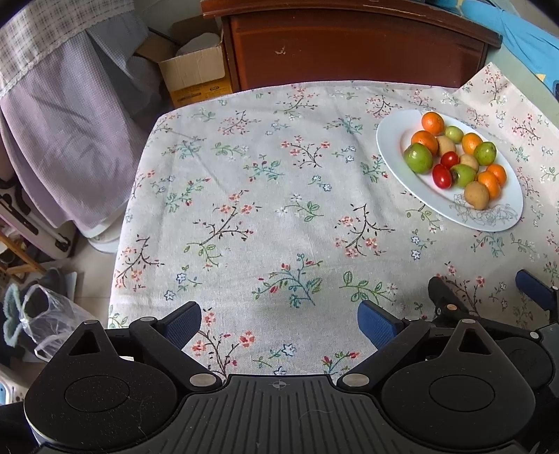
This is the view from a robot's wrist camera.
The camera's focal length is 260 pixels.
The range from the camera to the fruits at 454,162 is 0.227 m.
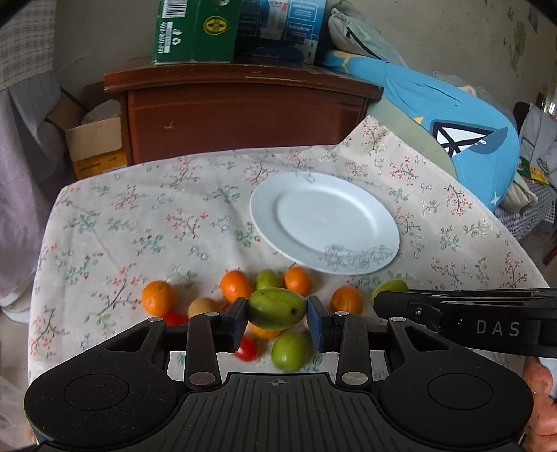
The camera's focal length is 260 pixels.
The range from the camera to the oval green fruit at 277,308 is 0.139 m.
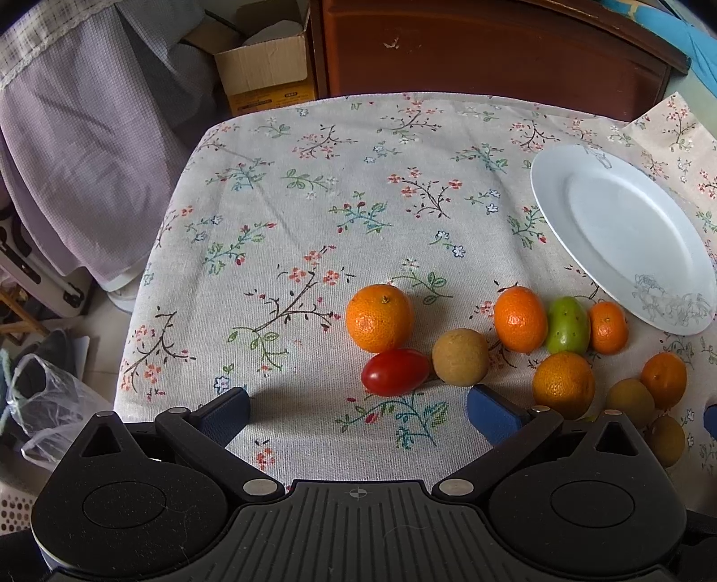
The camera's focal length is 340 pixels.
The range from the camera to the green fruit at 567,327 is 0.144 m.
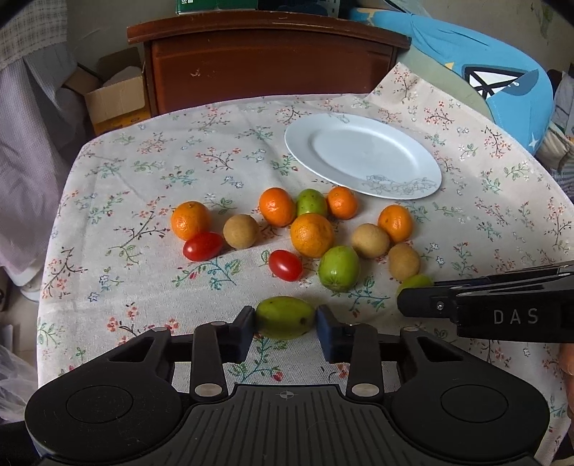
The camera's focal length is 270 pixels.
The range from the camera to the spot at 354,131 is 0.352 m.
